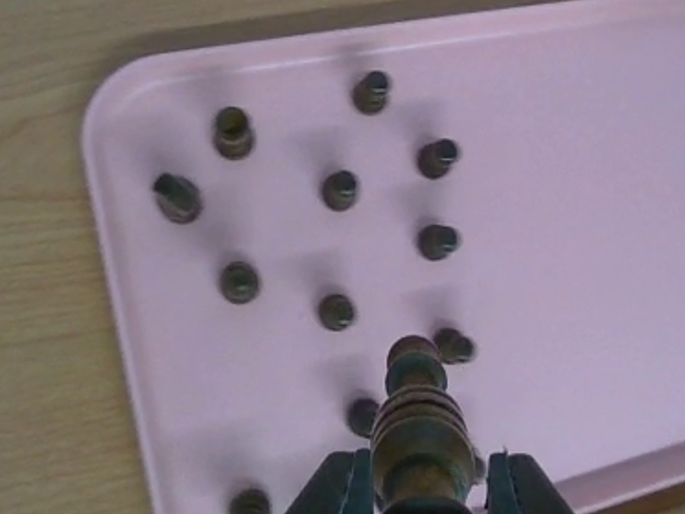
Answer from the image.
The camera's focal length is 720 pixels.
Q1. If I'm looking through this camera, how far away is the point at [553, 24]?
A1. 321 millimetres.

Q2. Where along the depth axis is the point at [256, 251], counting from the camera?
A2. 300 millimetres.

Q3. How much distance separates the camera from the point at [639, 384]?
A3. 317 millimetres.

